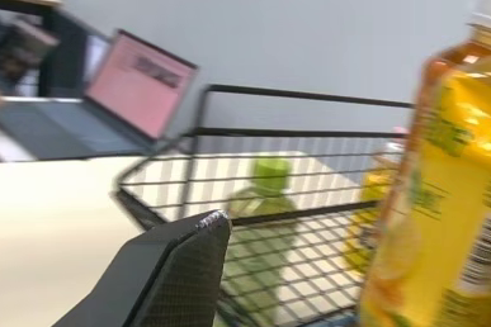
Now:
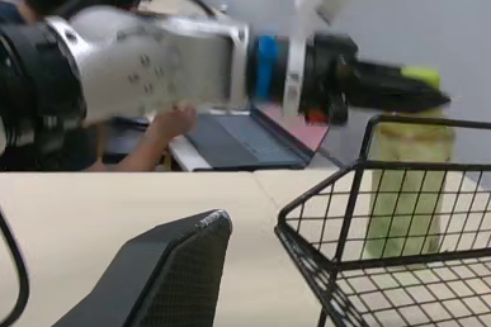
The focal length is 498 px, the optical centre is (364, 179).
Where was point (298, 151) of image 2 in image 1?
[137, 138]
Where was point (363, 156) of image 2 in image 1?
[199, 124]
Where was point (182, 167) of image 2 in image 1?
out of view
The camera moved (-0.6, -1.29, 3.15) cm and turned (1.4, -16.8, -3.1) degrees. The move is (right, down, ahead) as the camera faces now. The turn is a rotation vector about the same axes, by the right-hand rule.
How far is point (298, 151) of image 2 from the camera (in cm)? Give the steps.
In image 1: (137, 138)
Lens distortion: small
Without the rotation = (137, 138) rotated by (-1.4, 16.8, 3.1) degrees = (299, 146)
Parallax in y = 146 - 151 = -5 px, too small to triangulate
Depth ≈ 110.2 cm
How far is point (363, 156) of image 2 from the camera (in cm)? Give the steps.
In image 1: (199, 124)
Lens distortion: small
Without the rotation = (199, 124) rotated by (-1.4, 16.8, 3.1) degrees = (354, 134)
Parallax in y = 134 - 156 = -22 px
Pixels from centre = 134 - 179 = -45 px
Depth = (focal length × move down - pixels from centre × move ahead) / parallax = (498 × (-1.29) - (-45) × 3.15) / (-22) = (-642.42 - (-141.75)) / (-22) = -500.67 / (-22) = 22.8 cm
